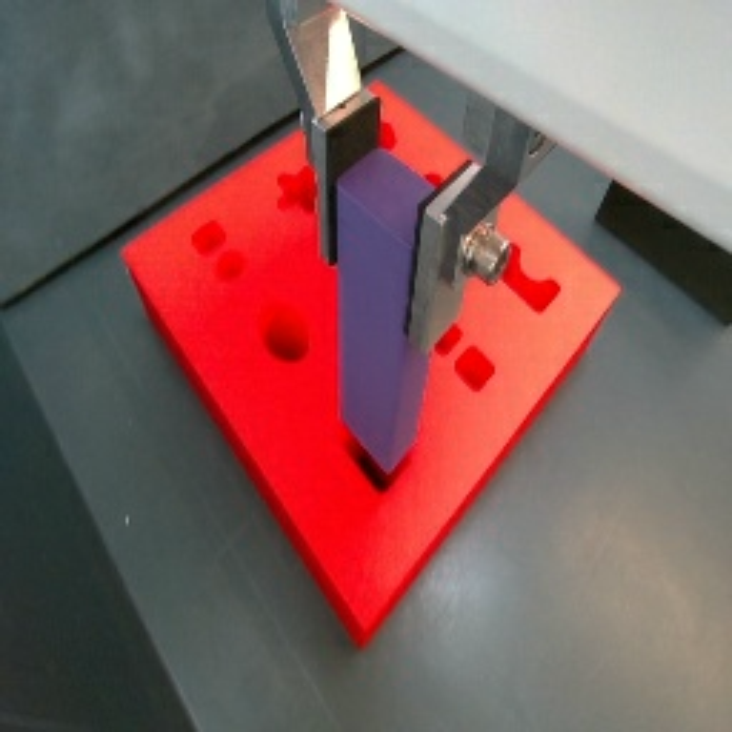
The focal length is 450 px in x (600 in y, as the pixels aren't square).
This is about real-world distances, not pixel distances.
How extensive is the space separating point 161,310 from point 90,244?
12.6 cm

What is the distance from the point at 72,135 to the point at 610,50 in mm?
375

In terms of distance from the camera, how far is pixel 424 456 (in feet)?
0.757

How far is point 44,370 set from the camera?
0.300 m

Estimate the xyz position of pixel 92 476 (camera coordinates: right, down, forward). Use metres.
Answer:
(-0.161, 0.049, 0.270)

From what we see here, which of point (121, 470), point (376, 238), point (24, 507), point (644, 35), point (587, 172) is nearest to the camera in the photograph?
point (644, 35)

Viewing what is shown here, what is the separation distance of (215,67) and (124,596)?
0.316m

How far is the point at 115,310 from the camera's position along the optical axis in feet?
1.061

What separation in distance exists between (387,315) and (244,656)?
16.7 centimetres

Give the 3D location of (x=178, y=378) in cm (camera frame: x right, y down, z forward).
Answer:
(-12.0, 0.5, 30.0)

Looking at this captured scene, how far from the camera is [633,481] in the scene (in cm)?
28.3

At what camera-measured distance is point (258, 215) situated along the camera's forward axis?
29.9 centimetres

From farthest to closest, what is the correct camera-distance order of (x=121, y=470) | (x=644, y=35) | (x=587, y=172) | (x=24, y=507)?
(x=587, y=172) > (x=121, y=470) > (x=24, y=507) > (x=644, y=35)

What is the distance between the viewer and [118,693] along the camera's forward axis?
0.191 meters

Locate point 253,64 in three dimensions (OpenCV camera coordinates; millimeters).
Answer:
(-92, -202, 393)

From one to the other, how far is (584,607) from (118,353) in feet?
1.042

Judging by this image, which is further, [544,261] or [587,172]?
[587,172]

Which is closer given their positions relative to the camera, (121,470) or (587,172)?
(121,470)

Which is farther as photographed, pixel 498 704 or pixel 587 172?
pixel 587 172

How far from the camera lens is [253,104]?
398 mm

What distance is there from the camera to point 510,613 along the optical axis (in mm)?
247

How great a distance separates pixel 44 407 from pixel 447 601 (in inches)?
10.57

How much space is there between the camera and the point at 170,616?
0.239 m
